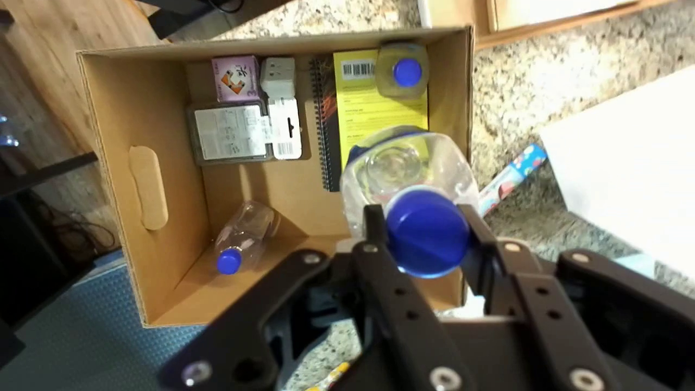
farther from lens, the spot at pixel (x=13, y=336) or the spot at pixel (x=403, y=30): spot at pixel (x=13, y=336)
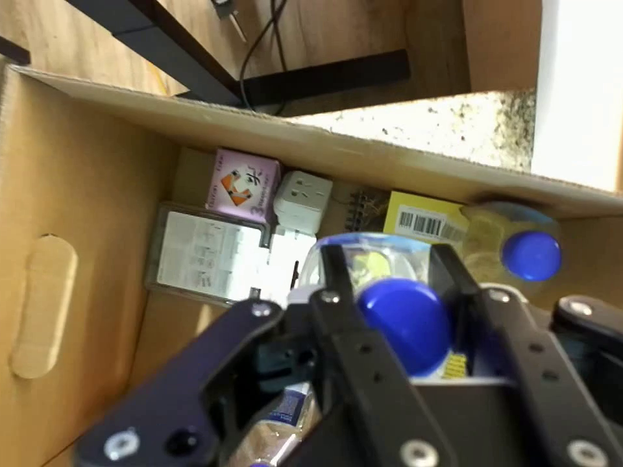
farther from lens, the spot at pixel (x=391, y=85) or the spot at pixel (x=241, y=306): spot at pixel (x=391, y=85)
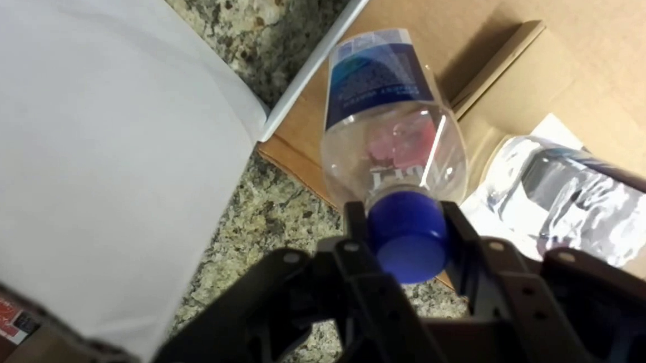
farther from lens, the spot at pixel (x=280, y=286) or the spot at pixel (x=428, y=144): spot at pixel (x=428, y=144)
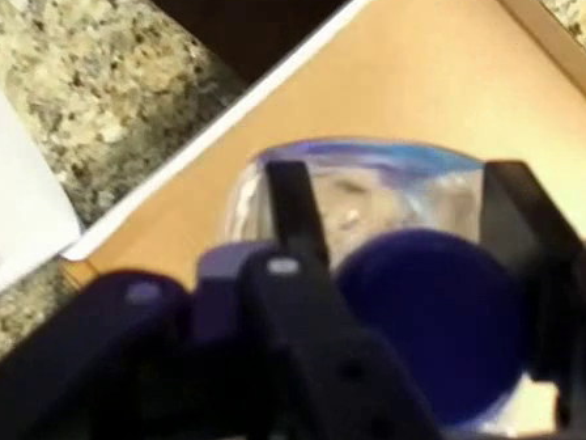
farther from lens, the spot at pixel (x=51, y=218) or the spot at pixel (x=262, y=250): spot at pixel (x=51, y=218)
